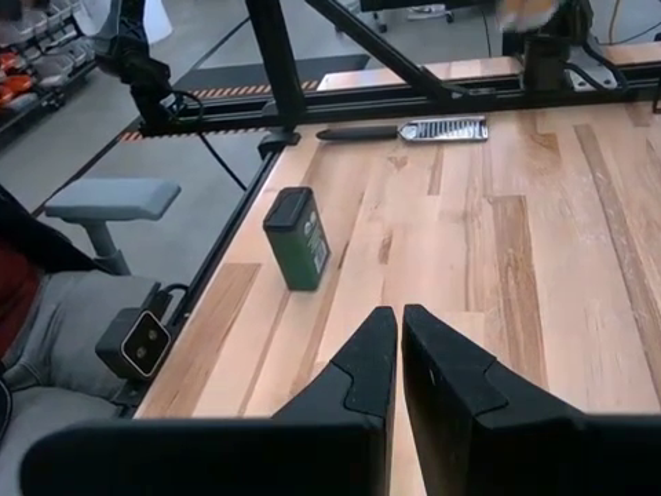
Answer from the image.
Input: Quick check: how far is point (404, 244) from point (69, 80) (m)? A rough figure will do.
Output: 4.1 meters.
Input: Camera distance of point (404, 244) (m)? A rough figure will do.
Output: 0.4 meters.
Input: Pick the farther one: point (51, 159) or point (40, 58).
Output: Point (40, 58).
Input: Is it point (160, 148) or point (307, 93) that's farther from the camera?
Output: Point (160, 148).
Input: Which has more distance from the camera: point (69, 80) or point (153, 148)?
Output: Point (69, 80).
